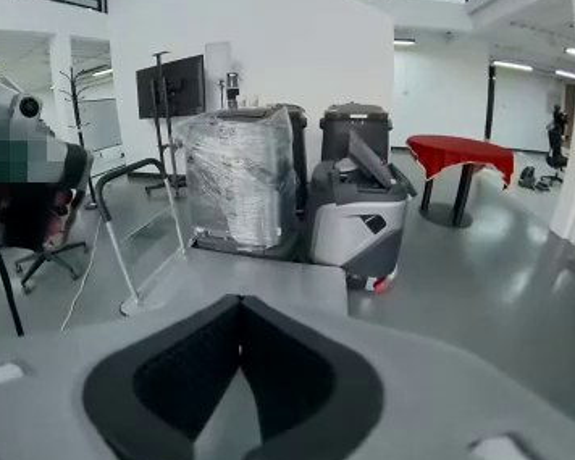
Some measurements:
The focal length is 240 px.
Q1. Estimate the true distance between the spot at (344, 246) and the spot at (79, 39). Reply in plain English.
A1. My estimate is 4.27 m.

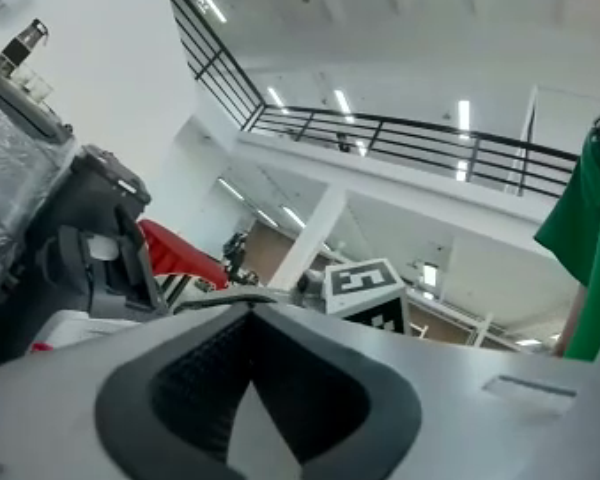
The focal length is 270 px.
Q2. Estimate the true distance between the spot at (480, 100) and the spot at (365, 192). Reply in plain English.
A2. My estimate is 3.78 m.

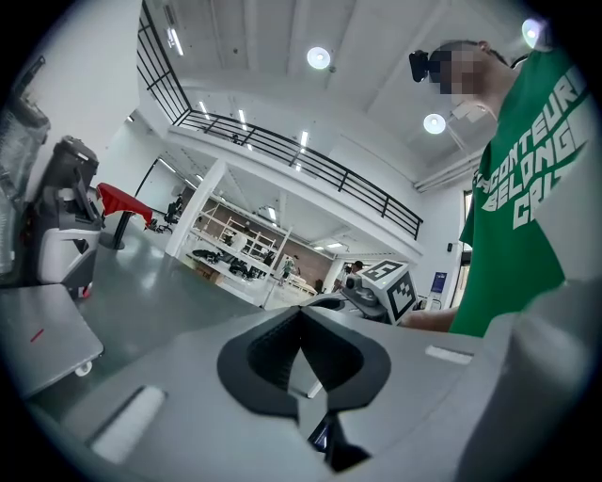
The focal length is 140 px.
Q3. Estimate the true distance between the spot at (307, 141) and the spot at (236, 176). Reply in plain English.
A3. My estimate is 3.33 m.

